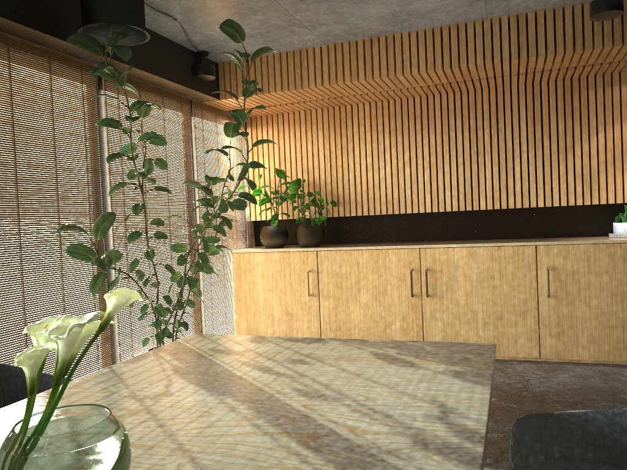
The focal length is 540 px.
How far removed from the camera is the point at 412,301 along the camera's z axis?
6.20 meters

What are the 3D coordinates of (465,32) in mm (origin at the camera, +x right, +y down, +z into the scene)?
(1499, -2008, 5370)

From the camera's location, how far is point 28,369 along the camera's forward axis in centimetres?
122

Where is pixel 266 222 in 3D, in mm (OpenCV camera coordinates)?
(-670, -177, 7672)

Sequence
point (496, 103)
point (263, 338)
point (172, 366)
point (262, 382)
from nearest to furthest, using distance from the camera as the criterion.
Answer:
point (262, 382) < point (172, 366) < point (263, 338) < point (496, 103)

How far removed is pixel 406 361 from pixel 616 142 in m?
4.76

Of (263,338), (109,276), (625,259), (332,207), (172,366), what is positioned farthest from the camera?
(332,207)

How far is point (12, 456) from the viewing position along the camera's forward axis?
117 cm

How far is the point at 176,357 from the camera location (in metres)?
2.84

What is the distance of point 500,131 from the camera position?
251 inches

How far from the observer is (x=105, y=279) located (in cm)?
491

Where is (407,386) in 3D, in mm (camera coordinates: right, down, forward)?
(376, 607, 2175)

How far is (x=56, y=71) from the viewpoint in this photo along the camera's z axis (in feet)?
14.4

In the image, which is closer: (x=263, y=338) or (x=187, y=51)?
(x=263, y=338)

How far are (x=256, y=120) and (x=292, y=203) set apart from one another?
4.13 ft

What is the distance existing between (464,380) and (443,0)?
375cm

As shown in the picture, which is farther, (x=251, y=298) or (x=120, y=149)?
(x=251, y=298)

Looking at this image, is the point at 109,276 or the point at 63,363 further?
the point at 109,276

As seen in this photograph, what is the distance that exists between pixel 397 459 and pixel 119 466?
75 centimetres

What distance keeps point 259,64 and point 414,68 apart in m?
1.76

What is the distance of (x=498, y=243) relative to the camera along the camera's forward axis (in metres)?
5.84

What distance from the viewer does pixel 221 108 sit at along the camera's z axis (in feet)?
22.2

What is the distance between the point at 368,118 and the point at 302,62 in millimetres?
1306
